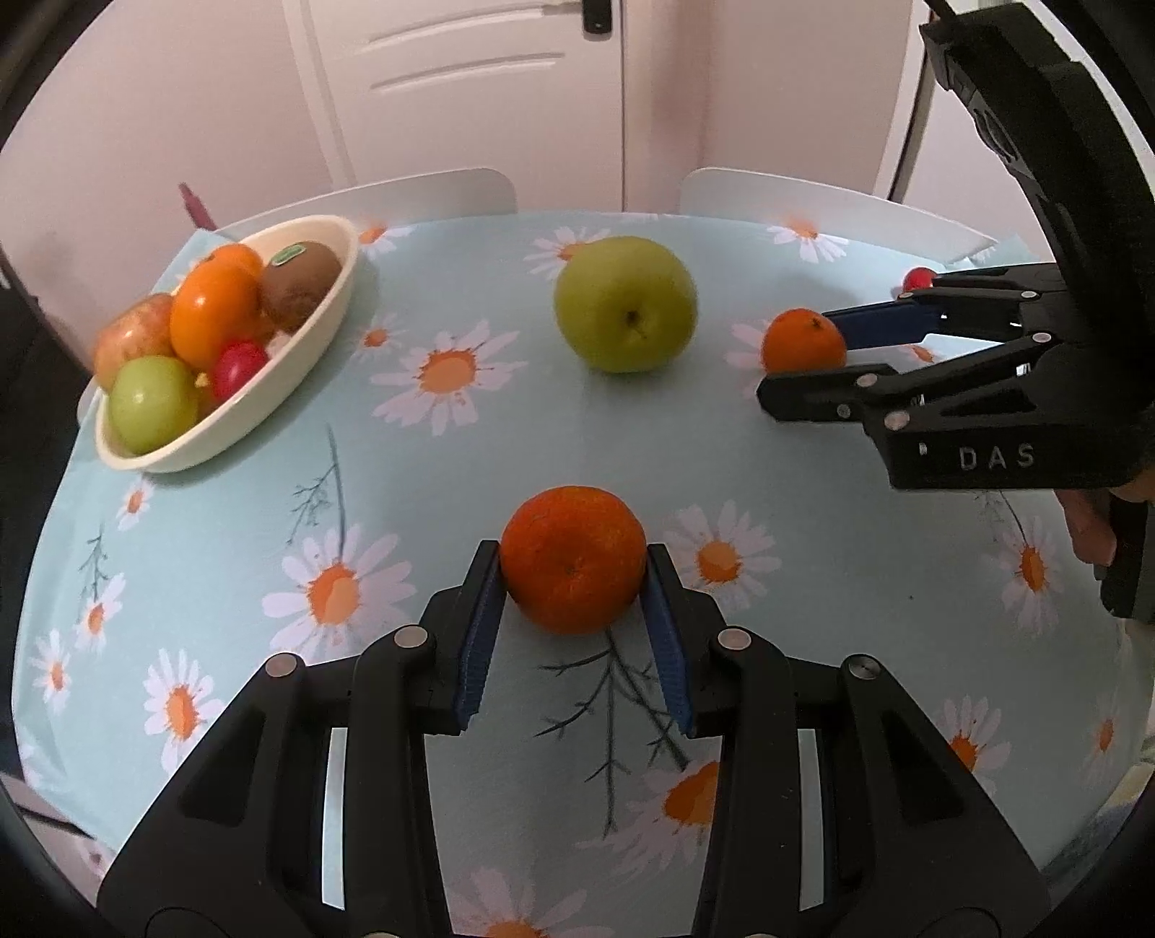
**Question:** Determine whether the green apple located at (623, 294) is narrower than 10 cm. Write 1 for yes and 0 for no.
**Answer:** 1

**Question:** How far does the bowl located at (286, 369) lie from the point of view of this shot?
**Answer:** 15.6 cm

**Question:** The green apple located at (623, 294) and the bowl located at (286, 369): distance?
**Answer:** 13.8 cm

